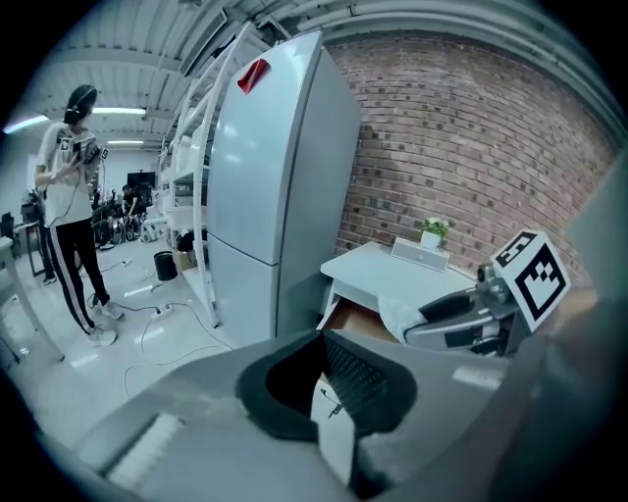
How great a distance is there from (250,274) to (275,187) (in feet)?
1.027

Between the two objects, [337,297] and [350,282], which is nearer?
[350,282]

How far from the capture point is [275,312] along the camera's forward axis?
0.553 metres

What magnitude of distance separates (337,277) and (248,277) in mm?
351

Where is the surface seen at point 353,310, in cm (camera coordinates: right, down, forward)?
(13.4, 20.4, 51.9)

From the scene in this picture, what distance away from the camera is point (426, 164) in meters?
0.594

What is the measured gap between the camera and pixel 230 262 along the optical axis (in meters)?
0.567

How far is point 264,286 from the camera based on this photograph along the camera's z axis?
1.585ft

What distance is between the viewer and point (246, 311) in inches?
23.52

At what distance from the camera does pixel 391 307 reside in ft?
0.581

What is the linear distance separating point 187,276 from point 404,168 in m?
1.723

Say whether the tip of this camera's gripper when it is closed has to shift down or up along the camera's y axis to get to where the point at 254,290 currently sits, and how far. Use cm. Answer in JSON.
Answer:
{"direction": "down", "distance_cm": 8.0}

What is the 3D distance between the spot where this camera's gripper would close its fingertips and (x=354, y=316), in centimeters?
44.6

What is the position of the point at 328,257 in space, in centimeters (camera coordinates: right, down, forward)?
(6.4, 1.2, 86.1)

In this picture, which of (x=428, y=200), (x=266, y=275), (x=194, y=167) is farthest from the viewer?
(x=428, y=200)

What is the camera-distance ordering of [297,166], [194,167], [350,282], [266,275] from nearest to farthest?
1. [350,282]
2. [297,166]
3. [266,275]
4. [194,167]

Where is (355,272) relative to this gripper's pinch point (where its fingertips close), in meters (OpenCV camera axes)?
(0.095, -0.008, 0.278)

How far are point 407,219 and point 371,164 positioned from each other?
1.225 ft

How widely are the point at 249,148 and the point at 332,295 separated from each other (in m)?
0.539

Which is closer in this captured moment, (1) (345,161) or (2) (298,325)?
(1) (345,161)

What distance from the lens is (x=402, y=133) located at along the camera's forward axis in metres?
0.607

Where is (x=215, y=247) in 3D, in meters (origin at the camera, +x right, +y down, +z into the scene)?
(-0.484, -0.037, 0.620)

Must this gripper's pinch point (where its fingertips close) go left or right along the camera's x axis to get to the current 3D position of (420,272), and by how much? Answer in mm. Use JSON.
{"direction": "right", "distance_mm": 371}

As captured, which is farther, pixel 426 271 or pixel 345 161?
pixel 345 161

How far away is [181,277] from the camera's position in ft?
3.883

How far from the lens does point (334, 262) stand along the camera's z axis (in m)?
0.420

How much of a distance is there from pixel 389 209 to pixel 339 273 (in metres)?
0.603
